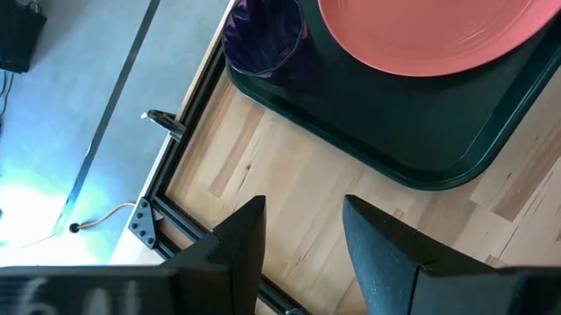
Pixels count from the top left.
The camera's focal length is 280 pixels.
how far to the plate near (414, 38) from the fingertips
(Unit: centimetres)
About 30 centimetres.
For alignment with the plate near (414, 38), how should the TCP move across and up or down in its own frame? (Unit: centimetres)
14 centimetres to the right, 8 centimetres up.
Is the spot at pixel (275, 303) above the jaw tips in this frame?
No.
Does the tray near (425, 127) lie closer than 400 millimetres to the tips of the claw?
Yes.
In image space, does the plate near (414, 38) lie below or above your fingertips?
Above.
